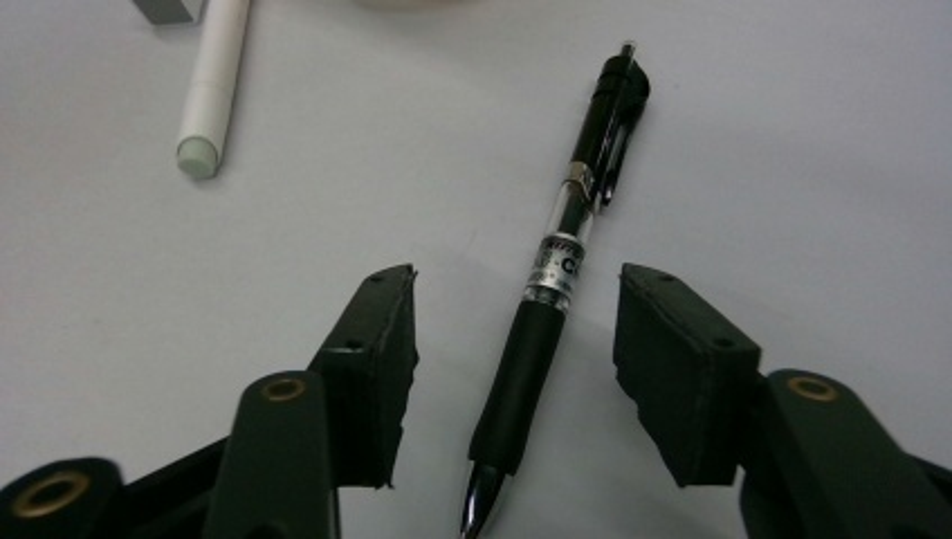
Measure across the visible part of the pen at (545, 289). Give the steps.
Physical size: about 1.0 cm
Edges: (528, 284), (568, 298)
Size in pixels = sqrt((568 - 528)^2 + (298 - 284)^2) = 42 px
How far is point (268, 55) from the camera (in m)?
0.175
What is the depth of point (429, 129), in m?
0.154
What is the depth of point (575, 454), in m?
0.110
